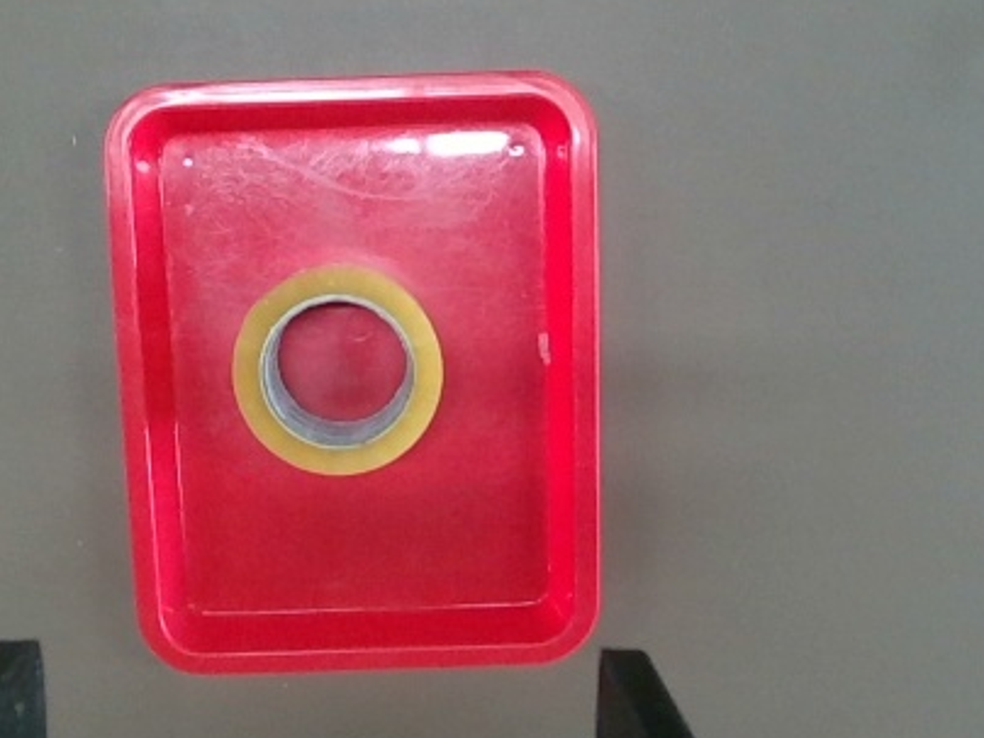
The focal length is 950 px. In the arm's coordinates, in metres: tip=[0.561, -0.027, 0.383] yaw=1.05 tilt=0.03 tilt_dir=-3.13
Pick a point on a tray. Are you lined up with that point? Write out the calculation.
Tray: pixel (215, 544)
Going straight down, the gripper lands at: (375, 369)
Offset right in the picture ≈ -0.097 m
Offset up in the picture ≈ -0.104 m
Picture right, in the arm's axes = (cos(yaw), sin(yaw)) = (cos(1.05), sin(1.05)) = (0.498, 0.867)
Picture up, in the arm's axes = (-sin(yaw), cos(yaw)) = (-0.867, 0.498)
Move = offset right × picture right + offset up × picture up = -0.097 × (0.498, 0.867) + (-0.104) × (-0.867, 0.498) = (0.042, -0.136) m
New position = tip + move = (0.561, -0.027) + (0.042, -0.136) = (0.603, -0.163) m
Distance to move = √(0.042² + (-0.136)²) = 0.142 m
Lined up (within 0.02 m)? 0.142 ≥ 0.02, so no
